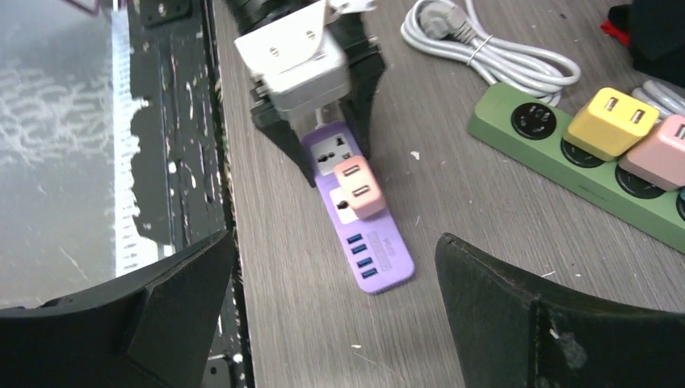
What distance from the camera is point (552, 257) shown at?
11.50 inches

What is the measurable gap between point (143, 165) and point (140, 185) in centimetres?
2.4

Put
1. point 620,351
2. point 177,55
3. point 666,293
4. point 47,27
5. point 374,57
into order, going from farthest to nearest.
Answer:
1. point 47,27
2. point 177,55
3. point 666,293
4. point 374,57
5. point 620,351

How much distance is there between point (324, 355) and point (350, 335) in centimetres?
2.8

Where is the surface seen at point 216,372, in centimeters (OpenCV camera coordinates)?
(-10.9, 15.5, 30.9)

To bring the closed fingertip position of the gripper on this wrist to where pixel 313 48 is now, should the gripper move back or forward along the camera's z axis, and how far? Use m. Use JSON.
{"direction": "forward", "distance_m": 0.019}

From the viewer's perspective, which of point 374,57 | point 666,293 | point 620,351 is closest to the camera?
point 620,351

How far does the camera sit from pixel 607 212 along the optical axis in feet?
0.963

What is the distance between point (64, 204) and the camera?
398 mm

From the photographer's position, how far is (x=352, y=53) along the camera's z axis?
0.186m

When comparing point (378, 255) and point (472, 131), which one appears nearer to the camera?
point (378, 255)

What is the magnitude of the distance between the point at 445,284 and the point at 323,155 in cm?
20.8

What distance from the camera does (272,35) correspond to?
175mm

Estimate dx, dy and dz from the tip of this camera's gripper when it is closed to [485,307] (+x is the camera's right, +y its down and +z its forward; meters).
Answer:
(0.045, 0.013, -0.050)

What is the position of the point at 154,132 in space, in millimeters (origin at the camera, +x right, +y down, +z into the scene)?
(-213, -76, 403)

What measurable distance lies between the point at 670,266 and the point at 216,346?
389 mm

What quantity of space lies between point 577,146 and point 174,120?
0.408m

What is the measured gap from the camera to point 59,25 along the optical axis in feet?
1.597

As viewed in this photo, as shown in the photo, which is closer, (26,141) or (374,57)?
(374,57)

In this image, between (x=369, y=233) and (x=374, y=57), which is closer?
(x=374, y=57)

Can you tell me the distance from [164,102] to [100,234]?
0.167 meters

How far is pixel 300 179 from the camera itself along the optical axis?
355 millimetres

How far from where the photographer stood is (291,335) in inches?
12.37

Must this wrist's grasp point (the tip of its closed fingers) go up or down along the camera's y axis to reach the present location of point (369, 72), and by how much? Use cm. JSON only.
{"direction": "up", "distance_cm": 10.3}

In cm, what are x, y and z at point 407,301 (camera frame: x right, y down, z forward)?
(6.0, 9.0, 30.4)

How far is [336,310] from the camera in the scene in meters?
0.313

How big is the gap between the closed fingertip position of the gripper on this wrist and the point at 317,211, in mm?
194
